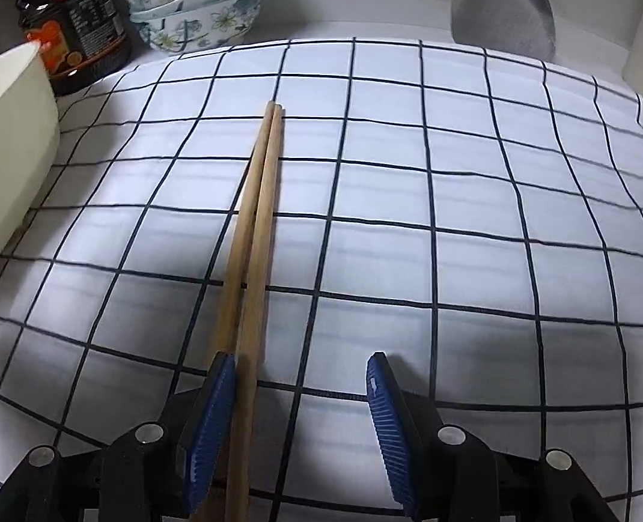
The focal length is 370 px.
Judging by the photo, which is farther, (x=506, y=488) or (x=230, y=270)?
(x=230, y=270)

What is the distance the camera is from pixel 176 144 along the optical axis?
0.672ft

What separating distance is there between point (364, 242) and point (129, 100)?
213 mm

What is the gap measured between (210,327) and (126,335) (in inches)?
1.51

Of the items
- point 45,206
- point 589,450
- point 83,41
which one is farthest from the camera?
point 83,41

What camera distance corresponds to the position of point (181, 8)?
21.5cm

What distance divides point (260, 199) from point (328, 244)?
3.9 centimetres

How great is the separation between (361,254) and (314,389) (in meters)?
0.06

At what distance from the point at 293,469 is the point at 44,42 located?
15.26 inches

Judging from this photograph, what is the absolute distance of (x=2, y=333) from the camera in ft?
0.45

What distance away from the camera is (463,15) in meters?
0.23

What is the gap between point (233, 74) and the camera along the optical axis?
9.07 inches

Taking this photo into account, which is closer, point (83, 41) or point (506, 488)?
point (506, 488)

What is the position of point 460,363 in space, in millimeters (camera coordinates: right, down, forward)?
(52, 37, 126)

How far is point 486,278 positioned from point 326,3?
0.31 m

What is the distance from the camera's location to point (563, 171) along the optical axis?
18.1 centimetres

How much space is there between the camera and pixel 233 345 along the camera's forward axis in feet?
0.43

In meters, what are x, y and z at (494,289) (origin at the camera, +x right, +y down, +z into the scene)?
(0.072, 0.011, 0.142)

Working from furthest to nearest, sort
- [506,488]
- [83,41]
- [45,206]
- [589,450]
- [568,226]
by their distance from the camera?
[83,41] → [45,206] → [568,226] → [589,450] → [506,488]

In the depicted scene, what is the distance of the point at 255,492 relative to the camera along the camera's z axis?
103 millimetres

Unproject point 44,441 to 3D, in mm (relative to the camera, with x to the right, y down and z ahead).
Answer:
(-115, 74, 108)

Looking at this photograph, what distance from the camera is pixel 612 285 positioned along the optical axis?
0.452ft

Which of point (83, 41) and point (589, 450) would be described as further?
point (83, 41)
